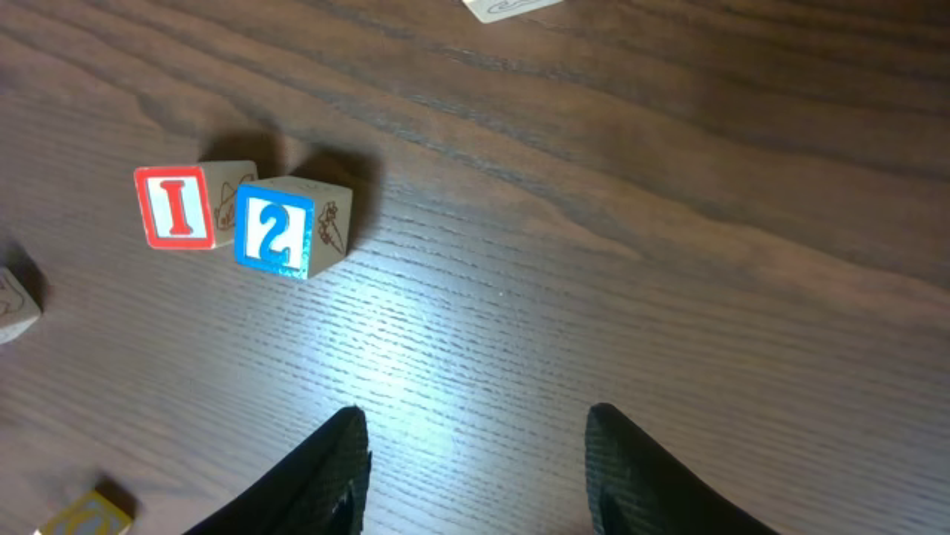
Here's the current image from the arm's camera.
For the TCP to aim directly at the block seen at (186, 193), the required in-plane correction is 0.101 m to the left and 0.024 m up.
In the gripper's forward direction, the gap from the tips to the block seen at (186, 193) measures 0.092 m.
